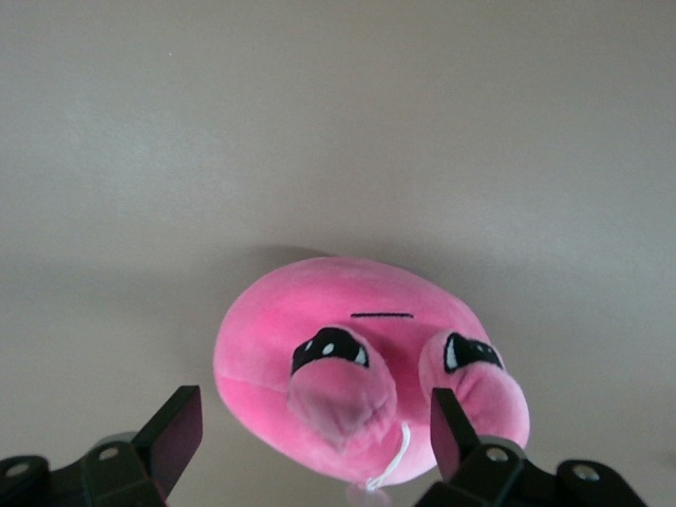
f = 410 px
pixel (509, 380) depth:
18.5 cm
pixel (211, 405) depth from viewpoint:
34.9 cm
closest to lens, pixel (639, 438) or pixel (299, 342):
pixel (299, 342)
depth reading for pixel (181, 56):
31.2 cm
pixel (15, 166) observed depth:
30.8 cm
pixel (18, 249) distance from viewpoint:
31.5 cm
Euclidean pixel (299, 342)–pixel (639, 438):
39.0 cm
